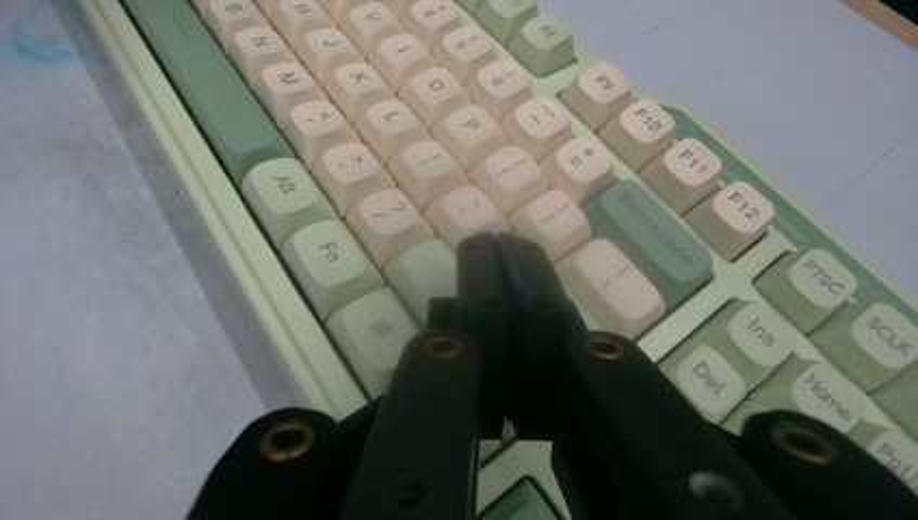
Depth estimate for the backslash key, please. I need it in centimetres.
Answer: 11.9
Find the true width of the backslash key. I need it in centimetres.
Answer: 1.7
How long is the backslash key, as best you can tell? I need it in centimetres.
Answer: 2.6
